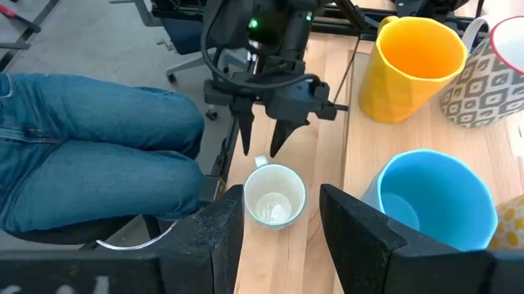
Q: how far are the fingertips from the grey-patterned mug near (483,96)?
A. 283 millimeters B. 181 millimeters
A
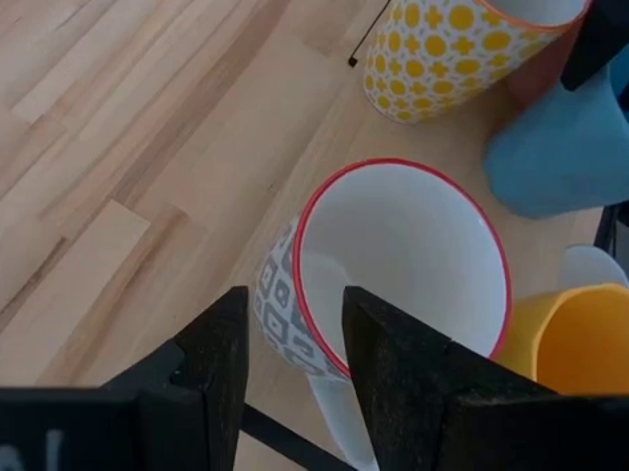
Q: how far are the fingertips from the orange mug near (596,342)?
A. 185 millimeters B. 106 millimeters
A
